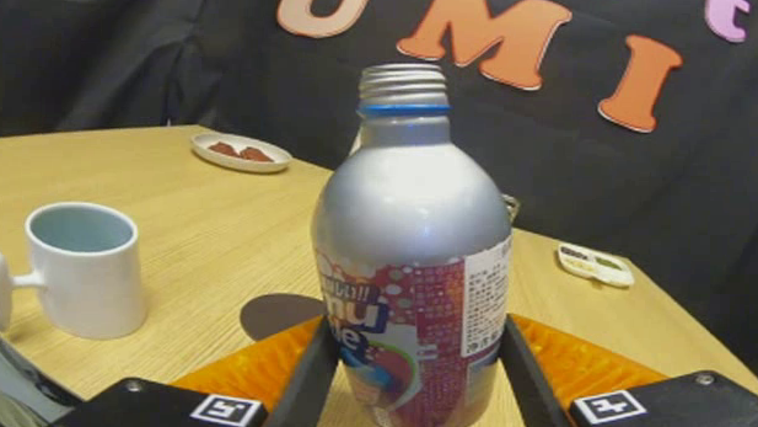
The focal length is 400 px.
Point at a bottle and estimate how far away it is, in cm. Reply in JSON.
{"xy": [414, 277], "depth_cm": 10.8}
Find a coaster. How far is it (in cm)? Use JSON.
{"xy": [273, 314], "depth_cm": 31.2}
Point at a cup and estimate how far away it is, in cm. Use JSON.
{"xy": [82, 268], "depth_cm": 15.5}
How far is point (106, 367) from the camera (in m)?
0.156
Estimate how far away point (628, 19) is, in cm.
81.0
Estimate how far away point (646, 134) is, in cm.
80.0
